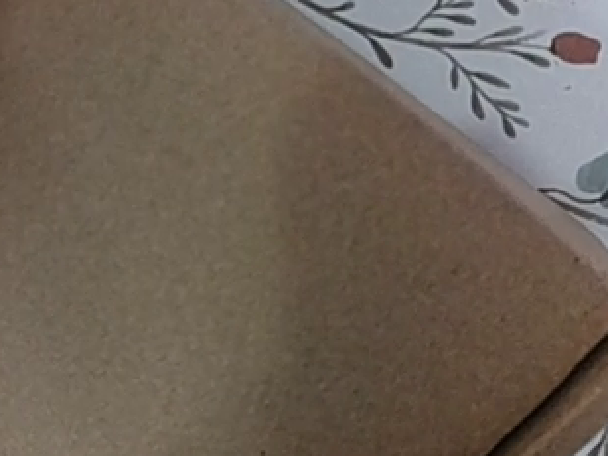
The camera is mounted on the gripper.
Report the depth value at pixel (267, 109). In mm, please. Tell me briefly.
The distance from the camera to pixel (267, 109) is 77 mm.

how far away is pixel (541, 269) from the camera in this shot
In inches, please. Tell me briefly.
The distance between the lens and pixel (541, 269) is 2.7 in.

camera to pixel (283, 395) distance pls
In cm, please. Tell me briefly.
The range from the camera to pixel (283, 395) is 7.9 cm.

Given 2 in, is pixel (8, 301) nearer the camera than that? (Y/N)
N

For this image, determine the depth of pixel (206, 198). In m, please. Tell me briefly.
The camera is separated from pixel (206, 198) by 0.080 m.

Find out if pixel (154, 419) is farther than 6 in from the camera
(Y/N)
N

